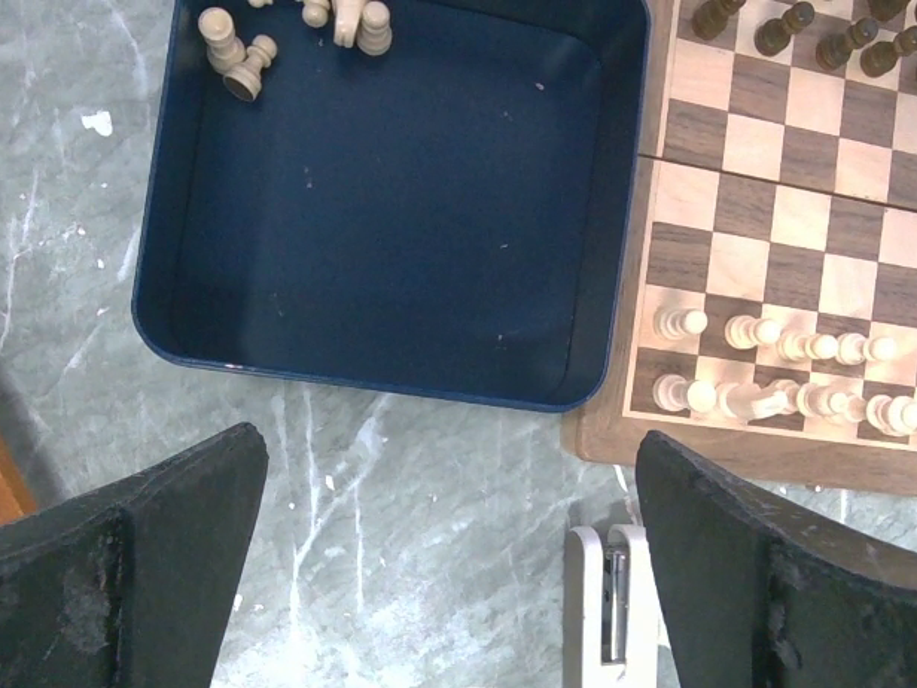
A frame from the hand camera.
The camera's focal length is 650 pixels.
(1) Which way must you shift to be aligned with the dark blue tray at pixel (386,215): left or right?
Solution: left
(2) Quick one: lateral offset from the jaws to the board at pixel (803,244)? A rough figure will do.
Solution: right: 17 centimetres
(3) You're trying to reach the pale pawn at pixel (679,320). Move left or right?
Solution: right
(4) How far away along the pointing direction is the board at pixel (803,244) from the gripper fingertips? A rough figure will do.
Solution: approximately 16 centimetres
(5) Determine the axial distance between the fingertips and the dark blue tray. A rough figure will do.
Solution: approximately 16 centimetres
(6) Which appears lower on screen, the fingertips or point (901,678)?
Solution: point (901,678)
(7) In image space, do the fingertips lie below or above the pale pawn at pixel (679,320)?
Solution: below
